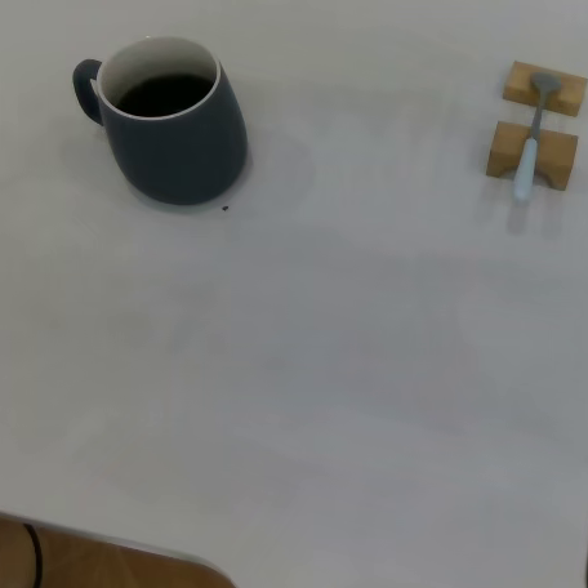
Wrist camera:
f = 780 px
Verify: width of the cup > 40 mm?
Yes
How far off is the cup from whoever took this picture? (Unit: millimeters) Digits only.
510
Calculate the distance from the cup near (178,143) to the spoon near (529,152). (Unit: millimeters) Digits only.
237
